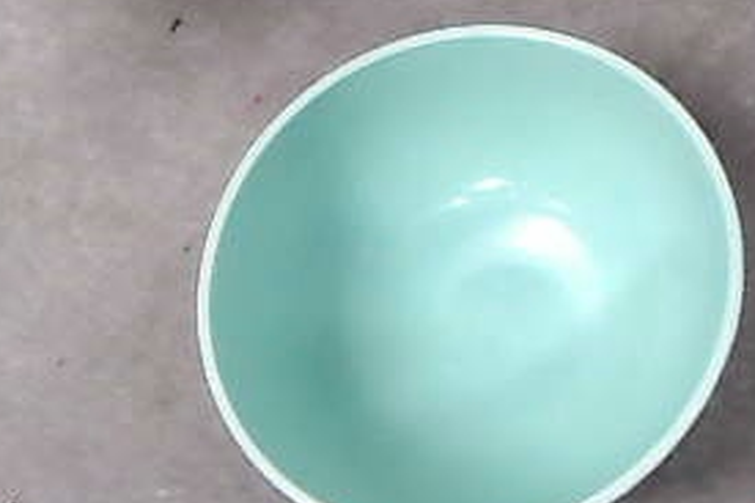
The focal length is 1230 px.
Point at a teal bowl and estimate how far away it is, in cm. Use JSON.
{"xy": [470, 284], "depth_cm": 31.4}
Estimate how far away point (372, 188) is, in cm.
30.5
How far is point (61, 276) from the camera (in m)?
0.370
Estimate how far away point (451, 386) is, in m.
0.306
